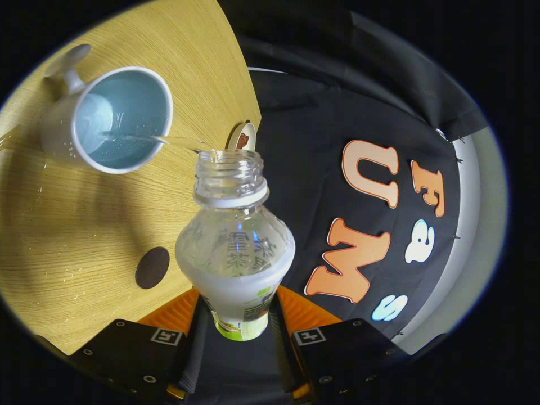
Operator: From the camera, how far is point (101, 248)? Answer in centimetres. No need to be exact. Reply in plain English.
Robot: The camera sees point (101, 248) at a depth of 17 centimetres.
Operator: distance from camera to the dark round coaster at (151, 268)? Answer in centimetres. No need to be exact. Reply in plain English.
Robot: The camera is separated from the dark round coaster at (151, 268) by 29 centimetres.
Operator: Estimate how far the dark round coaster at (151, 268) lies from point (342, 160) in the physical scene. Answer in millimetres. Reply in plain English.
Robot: In the real scene, point (342, 160) and the dark round coaster at (151, 268) are separated by 752 millimetres, point to point.
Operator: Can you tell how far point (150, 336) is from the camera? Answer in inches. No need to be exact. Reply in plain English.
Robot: The distance between the lens and point (150, 336) is 2 inches.
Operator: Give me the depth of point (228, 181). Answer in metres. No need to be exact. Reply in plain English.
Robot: From the viewpoint of this photo, point (228, 181) is 0.07 metres away.
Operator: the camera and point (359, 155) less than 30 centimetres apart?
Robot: No.
